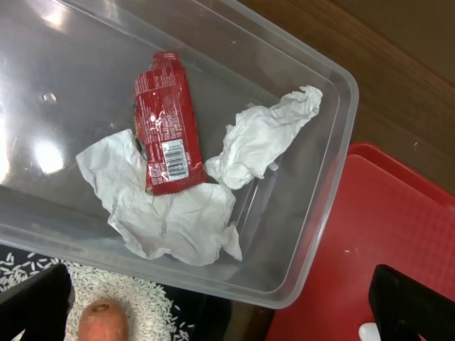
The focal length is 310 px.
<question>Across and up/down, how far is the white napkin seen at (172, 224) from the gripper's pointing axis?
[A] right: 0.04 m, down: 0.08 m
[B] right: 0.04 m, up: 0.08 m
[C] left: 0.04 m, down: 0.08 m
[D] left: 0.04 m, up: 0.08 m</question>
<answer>C</answer>
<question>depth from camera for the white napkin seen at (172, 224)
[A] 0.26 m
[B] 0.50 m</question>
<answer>A</answer>
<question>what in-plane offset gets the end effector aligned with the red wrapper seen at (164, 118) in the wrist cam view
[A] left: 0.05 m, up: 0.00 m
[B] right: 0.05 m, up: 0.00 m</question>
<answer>A</answer>
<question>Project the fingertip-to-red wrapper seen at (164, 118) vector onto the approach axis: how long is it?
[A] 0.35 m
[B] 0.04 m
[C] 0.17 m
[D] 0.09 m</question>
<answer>C</answer>
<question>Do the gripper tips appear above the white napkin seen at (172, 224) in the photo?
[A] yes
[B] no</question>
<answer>B</answer>
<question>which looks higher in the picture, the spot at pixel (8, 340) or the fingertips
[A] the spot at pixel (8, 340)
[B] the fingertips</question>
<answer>B</answer>
